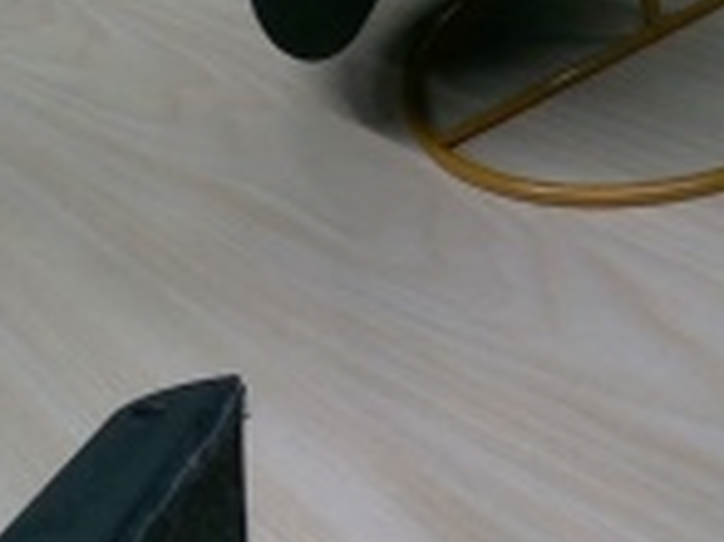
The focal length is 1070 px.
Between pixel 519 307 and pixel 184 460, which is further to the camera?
pixel 519 307

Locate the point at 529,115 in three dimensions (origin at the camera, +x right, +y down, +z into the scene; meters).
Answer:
(0.050, -0.045, 0.319)

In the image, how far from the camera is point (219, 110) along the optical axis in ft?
1.233

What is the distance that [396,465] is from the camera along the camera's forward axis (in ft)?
0.768

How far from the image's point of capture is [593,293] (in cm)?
25.4

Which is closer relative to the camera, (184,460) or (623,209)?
(184,460)

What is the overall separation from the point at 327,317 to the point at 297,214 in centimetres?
4.9

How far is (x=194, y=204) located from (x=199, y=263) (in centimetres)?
3.0

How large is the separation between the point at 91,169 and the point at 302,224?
0.099m

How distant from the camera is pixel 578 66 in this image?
325mm

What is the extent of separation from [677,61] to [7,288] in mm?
212

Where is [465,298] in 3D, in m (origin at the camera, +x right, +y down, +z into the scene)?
(0.026, 0.007, 0.267)

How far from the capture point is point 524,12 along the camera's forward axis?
1.195 feet

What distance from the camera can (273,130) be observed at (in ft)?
1.168

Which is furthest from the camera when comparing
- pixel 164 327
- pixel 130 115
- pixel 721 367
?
pixel 130 115

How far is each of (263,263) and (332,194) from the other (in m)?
0.031

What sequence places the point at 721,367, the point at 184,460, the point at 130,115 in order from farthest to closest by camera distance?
the point at 130,115 → the point at 721,367 → the point at 184,460

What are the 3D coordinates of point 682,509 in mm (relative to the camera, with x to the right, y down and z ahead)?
(63, 47, 202)

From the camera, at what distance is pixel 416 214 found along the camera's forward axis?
300 mm

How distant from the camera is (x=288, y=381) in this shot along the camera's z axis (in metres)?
0.265

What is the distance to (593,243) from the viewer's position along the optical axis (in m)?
0.267

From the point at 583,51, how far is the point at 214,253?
129 mm

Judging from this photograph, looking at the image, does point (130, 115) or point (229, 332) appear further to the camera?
point (130, 115)
